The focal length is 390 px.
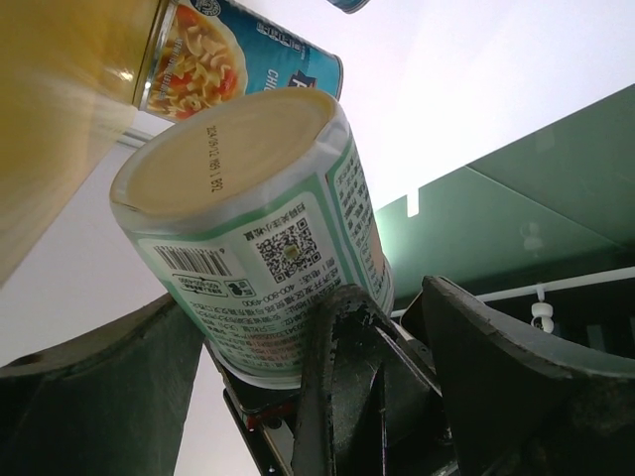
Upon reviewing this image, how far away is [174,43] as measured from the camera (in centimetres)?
20.4

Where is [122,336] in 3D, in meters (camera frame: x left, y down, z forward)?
(0.046, 0.023, 0.089)

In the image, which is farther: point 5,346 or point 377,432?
point 5,346

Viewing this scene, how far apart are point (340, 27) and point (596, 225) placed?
42.77 inches

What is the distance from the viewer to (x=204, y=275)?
3.54 inches

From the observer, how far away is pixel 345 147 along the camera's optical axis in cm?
9.2

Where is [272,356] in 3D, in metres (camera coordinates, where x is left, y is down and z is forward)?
(0.014, 0.034, 0.110)

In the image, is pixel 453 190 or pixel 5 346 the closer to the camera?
pixel 5 346

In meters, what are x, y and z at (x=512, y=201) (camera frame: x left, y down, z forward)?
(-0.532, -0.103, 1.064)

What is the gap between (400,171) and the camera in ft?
2.762

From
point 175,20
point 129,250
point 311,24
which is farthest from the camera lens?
point 129,250

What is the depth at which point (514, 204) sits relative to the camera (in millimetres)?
1083

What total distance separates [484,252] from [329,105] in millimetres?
1488

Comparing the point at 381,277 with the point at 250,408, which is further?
the point at 250,408

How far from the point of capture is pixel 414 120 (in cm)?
68.1

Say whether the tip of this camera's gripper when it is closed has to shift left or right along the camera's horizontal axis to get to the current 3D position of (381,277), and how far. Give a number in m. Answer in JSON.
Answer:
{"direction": "right", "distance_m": 0.021}

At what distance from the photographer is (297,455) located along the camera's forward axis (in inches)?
4.76

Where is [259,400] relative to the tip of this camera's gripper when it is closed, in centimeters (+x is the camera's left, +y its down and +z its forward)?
(2.3, 4.8, 1.0)

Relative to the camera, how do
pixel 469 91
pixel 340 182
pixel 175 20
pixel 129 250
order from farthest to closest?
pixel 129 250 → pixel 469 91 → pixel 175 20 → pixel 340 182

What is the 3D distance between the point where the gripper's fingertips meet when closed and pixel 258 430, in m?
0.065

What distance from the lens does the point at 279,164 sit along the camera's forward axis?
0.273ft

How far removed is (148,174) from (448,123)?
2.192 ft

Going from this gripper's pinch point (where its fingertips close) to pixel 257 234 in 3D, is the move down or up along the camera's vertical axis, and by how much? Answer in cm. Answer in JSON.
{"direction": "up", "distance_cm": 1.9}

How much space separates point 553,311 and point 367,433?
1.812 meters

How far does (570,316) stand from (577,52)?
1.404 meters

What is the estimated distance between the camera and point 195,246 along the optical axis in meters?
0.083

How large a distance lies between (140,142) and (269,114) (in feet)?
2.509
